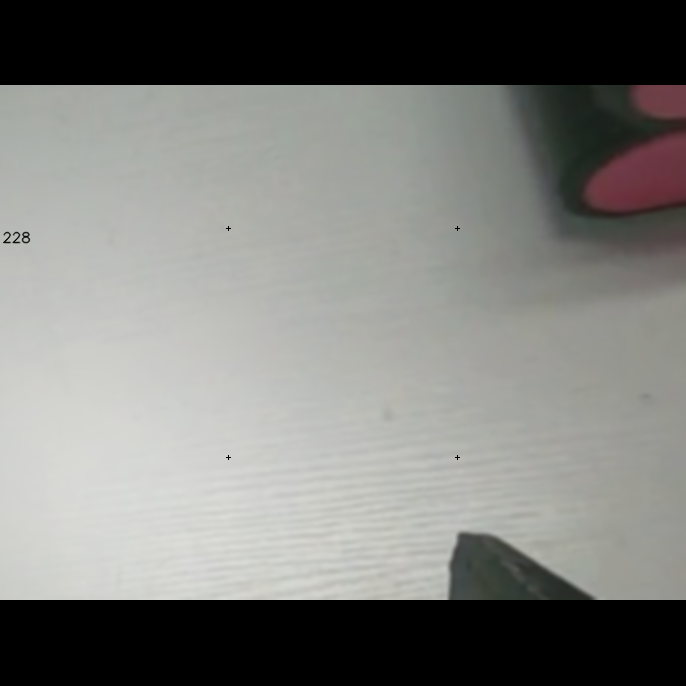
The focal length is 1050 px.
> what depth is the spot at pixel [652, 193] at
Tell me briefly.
15.4 inches.
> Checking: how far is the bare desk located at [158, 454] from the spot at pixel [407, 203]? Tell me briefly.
Straight line: 5.3 inches.
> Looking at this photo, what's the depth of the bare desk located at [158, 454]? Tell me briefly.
Somewhere near 14.6 inches.
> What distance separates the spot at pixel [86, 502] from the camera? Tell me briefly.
14.3 inches, roughly.
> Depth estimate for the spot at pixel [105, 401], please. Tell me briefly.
Maybe 14.9 inches.
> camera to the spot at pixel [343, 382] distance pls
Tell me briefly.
Around 15.1 inches.
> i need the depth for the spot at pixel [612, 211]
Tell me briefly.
It's 15.7 inches away.
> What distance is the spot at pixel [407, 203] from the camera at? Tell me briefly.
The spot at pixel [407, 203] sits about 16.2 inches away.
